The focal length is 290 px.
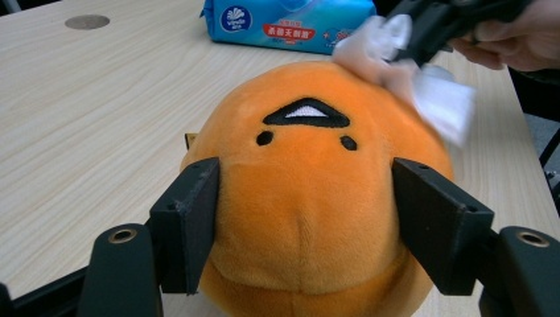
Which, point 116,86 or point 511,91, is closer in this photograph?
point 116,86

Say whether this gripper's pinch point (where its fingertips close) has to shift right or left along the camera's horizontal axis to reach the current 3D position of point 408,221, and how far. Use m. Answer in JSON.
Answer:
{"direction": "right", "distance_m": 0.027}

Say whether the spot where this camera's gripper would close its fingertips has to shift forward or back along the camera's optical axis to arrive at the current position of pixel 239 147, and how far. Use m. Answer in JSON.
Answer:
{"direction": "back", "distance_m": 0.024}

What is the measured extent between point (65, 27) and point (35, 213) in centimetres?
28.2

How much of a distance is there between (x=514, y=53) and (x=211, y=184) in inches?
9.23

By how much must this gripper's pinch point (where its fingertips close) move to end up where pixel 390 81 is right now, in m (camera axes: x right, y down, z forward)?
(0.036, -0.039, 0.007)

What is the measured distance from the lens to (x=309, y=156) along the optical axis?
8.2cm

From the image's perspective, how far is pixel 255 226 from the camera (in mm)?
77

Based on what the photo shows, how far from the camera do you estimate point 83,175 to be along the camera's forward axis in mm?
192

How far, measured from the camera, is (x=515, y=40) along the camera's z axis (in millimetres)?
190

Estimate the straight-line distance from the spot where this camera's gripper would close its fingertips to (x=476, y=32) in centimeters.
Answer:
12.9

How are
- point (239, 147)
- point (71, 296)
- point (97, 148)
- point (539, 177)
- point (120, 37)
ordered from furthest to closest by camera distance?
point (120, 37)
point (539, 177)
point (97, 148)
point (239, 147)
point (71, 296)

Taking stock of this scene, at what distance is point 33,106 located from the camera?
23.6 cm

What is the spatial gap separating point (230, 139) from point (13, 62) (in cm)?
32.0

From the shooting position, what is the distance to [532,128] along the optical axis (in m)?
1.334

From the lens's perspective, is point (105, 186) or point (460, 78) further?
point (460, 78)

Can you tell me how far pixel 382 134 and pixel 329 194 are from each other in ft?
0.101

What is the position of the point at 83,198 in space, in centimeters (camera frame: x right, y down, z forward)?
(-12.3, 2.6, 17.9)

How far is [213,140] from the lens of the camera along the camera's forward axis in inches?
3.77

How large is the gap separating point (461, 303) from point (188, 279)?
0.157m

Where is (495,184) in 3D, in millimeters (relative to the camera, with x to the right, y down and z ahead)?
(172, 21, 224)

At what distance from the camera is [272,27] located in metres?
0.328

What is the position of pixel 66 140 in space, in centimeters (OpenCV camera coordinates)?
(-15.9, -1.3, 21.2)

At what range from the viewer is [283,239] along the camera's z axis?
0.075 m

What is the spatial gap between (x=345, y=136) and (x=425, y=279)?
1.96 inches

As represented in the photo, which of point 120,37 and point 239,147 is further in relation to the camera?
point 120,37

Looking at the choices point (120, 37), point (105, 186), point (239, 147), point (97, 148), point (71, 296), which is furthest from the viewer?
point (120, 37)
